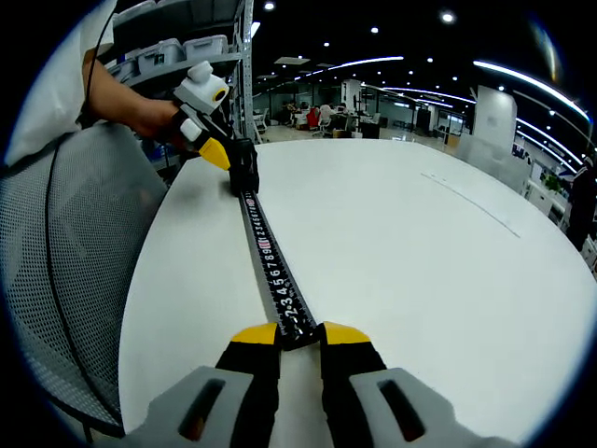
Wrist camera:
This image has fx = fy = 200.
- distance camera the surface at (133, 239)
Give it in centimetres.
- 21.4 cm
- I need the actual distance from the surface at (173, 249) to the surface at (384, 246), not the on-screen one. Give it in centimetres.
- 23.9 cm
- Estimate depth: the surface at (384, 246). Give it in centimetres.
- 19.9 cm
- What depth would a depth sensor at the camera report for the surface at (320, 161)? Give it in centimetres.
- 45.9 cm
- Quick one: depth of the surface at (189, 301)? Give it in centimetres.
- 14.1 cm
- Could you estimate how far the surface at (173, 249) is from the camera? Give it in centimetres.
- 19.4 cm
